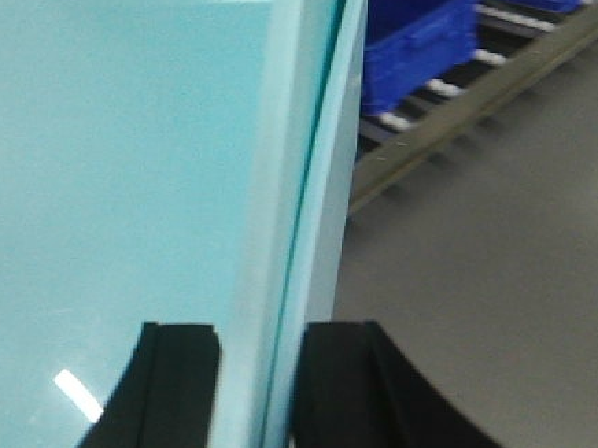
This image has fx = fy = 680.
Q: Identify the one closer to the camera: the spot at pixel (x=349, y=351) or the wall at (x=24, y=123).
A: The spot at pixel (x=349, y=351) sits closer.
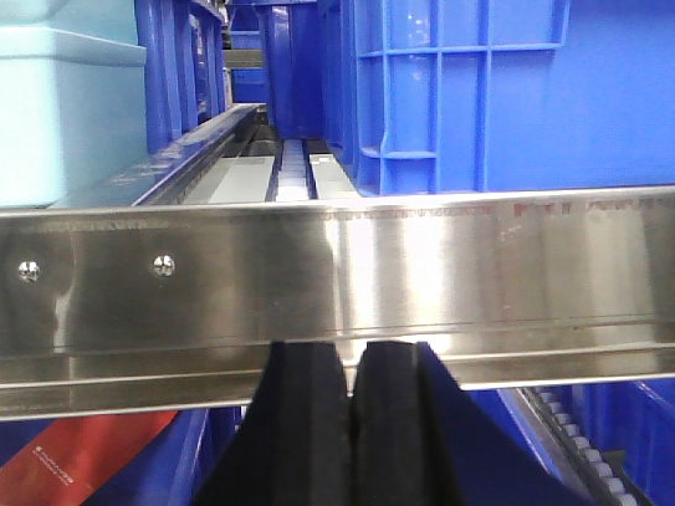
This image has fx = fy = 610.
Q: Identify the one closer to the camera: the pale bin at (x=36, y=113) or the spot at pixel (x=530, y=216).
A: The spot at pixel (x=530, y=216) sits closer.
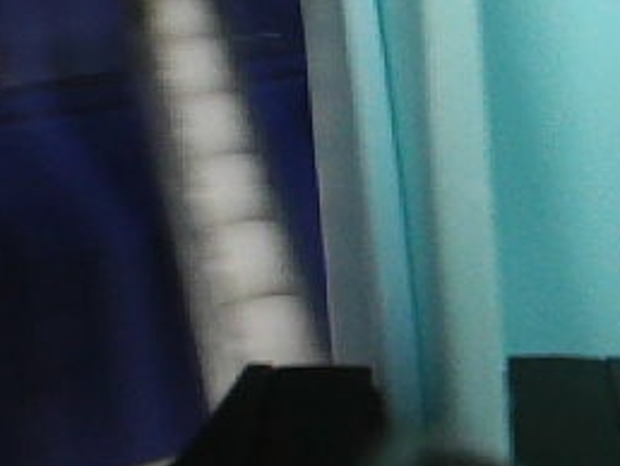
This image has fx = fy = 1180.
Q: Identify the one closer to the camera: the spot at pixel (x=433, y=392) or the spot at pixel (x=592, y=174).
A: The spot at pixel (x=433, y=392) sits closer.
